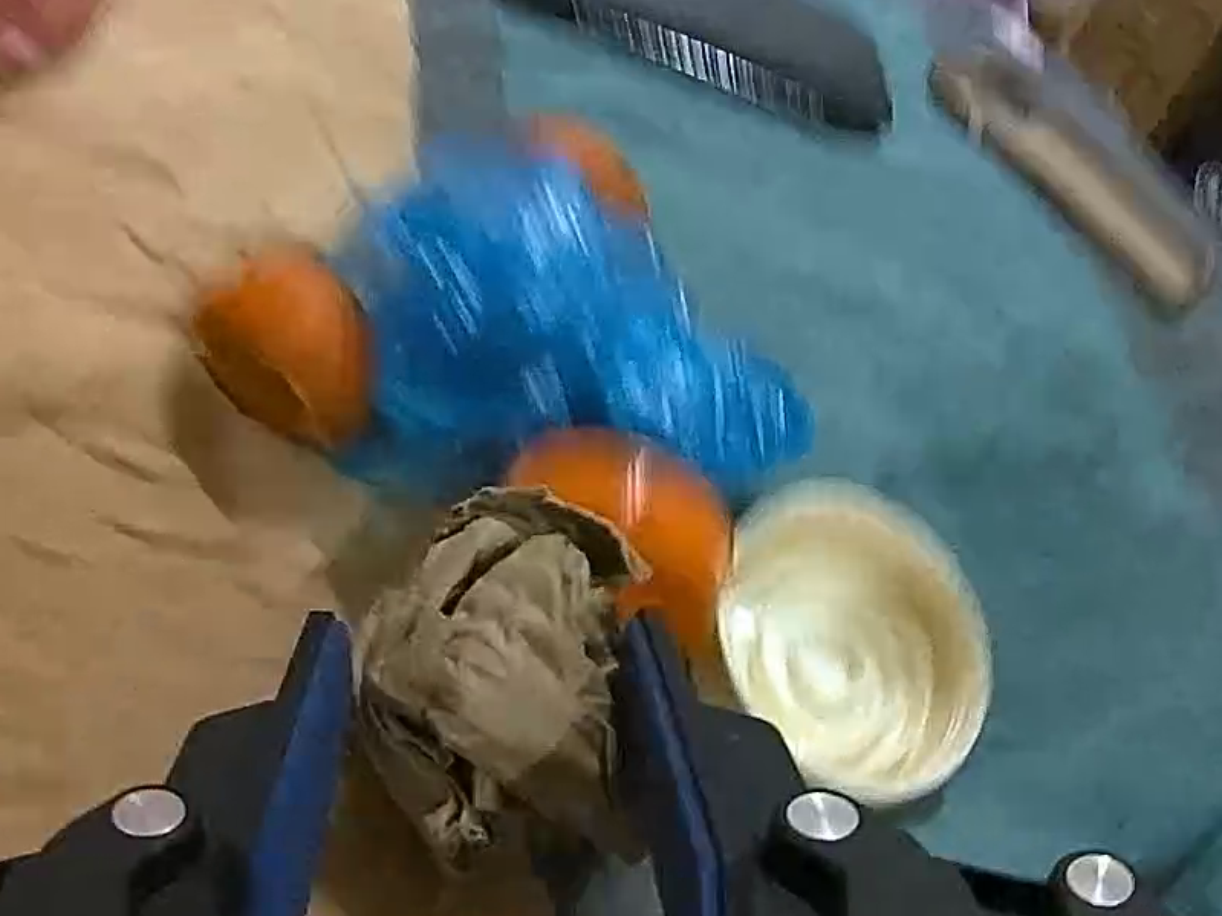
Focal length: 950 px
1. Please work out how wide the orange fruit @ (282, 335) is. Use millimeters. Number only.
34
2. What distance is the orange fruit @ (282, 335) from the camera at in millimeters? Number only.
150
